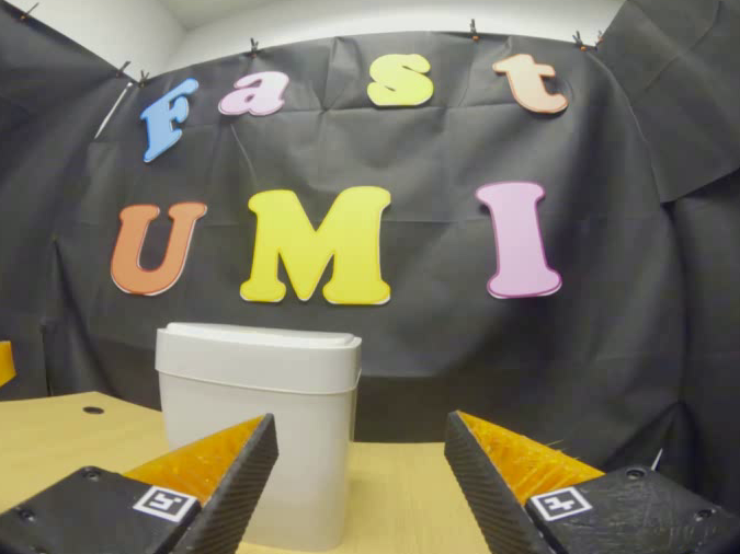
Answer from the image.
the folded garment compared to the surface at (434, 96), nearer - folded garment not visible
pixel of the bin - (305, 448)
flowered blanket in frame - false
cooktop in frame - false
